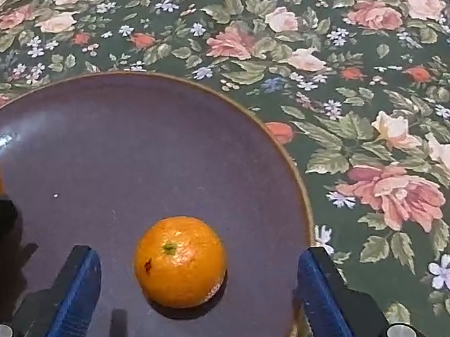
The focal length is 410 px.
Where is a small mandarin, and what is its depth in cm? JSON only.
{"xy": [181, 260], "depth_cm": 13.2}
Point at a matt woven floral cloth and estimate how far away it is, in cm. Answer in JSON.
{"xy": [392, 91], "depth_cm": 28.2}
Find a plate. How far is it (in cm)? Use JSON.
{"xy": [144, 143], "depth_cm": 19.7}
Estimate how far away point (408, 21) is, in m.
0.378
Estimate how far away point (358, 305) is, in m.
0.084
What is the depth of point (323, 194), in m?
0.189
